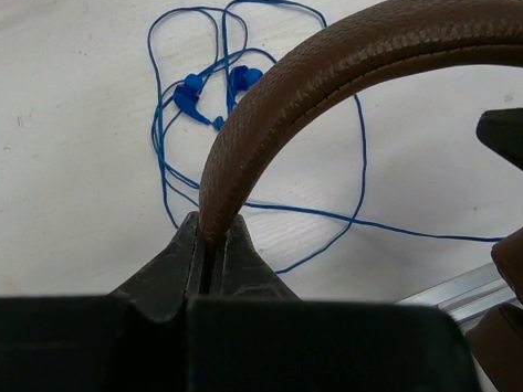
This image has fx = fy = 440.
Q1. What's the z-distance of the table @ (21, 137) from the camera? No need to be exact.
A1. Looks like 263 millimetres.

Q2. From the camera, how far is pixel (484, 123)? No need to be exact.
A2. Depth: 136 millimetres.

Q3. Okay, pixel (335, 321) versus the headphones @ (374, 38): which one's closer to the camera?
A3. Pretty sure it's pixel (335, 321).

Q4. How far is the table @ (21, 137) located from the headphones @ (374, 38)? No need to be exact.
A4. Straight line: 244 millimetres.

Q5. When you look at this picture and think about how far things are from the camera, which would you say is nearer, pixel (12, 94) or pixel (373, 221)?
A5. The nearer one is pixel (12, 94).

